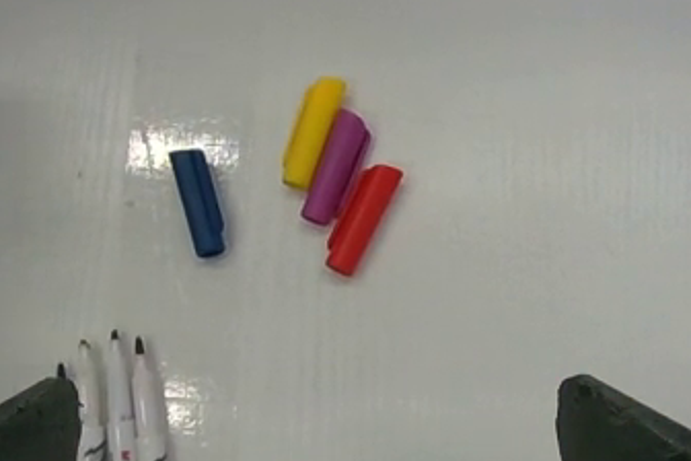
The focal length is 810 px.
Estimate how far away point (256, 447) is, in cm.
28.7
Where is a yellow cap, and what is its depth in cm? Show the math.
Pixel: (315, 130)
Opposite edges: (289, 186), (331, 77)
Size in pixels = sqrt((331 - 289)^2 + (186 - 77)^2) = 117 px
True size ≈ 4.3 cm
Depth = focal length * true size / size in pixels = 810 * 4.3 / 117 = 29.8 cm
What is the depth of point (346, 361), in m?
0.288
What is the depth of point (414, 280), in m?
0.290
